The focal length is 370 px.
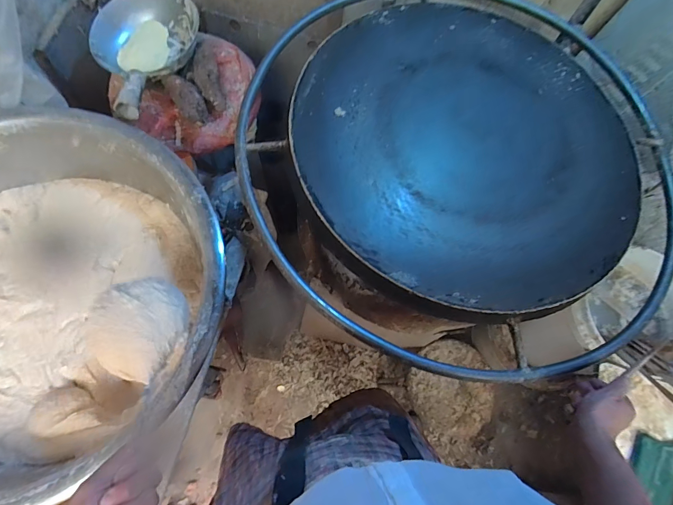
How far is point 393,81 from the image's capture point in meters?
0.68

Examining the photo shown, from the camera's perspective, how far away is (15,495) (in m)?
0.44

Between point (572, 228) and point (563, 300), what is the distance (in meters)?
0.12

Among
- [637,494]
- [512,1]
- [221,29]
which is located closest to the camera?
[637,494]

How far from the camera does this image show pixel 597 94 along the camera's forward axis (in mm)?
756

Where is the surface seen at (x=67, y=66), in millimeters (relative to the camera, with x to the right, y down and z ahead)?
(-606, -419, 823)

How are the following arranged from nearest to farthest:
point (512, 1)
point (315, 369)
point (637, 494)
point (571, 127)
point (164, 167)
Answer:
point (637, 494) → point (164, 167) → point (571, 127) → point (512, 1) → point (315, 369)

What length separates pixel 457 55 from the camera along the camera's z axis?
2.358 feet

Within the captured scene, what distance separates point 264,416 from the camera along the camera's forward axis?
1.25m

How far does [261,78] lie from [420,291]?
1.598 feet

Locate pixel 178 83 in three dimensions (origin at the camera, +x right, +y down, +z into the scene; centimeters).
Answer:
(-31.6, -33.7, 73.1)

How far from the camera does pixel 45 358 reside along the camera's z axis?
0.61 metres

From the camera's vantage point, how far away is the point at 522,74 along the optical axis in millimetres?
731

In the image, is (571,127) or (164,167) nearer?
(164,167)

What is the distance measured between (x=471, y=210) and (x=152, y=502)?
0.56 meters

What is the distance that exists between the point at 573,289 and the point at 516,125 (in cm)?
30.5

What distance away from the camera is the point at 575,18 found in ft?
2.86

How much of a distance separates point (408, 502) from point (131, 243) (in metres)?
0.63

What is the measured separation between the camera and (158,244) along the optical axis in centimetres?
68.0

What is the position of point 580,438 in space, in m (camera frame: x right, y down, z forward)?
(0.321, 0.245, 0.488)

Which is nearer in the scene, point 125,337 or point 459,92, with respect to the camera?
point 125,337

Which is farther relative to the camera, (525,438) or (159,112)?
(525,438)

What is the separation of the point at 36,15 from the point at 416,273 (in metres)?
0.93
